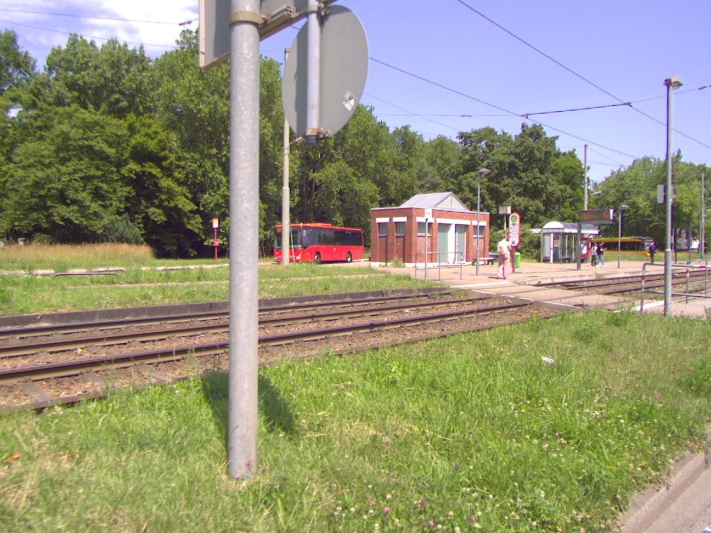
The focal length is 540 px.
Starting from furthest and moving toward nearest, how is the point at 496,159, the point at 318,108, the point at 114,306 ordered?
the point at 496,159, the point at 114,306, the point at 318,108

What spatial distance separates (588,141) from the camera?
53603 millimetres

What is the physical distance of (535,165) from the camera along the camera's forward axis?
211 feet

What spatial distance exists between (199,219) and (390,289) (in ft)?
109

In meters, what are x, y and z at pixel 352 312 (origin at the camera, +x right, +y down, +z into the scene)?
(-0.08, 0.94, 11.65)

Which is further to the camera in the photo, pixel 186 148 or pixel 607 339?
pixel 186 148

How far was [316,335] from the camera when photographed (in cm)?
871

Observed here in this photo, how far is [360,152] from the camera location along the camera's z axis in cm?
6858

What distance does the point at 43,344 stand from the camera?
7006mm

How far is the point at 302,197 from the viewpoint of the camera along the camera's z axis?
6907 centimetres

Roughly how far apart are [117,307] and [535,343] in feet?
24.5

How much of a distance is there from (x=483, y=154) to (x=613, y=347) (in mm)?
64816

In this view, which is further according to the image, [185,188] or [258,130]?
[185,188]

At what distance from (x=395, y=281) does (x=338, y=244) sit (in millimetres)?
28614

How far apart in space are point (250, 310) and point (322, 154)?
6531cm

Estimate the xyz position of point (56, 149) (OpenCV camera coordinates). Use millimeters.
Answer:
(-24141, -9130, 41252)

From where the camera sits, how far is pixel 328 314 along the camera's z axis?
36.6 ft

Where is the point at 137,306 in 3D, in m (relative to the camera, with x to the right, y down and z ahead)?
(-4.30, 0.76, 10.36)

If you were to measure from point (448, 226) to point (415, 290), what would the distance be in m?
17.4

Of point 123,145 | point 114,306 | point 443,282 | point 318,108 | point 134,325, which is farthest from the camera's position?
point 123,145

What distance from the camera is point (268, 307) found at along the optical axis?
11.9m

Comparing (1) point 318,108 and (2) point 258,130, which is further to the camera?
(2) point 258,130

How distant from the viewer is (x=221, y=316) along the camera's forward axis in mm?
10839
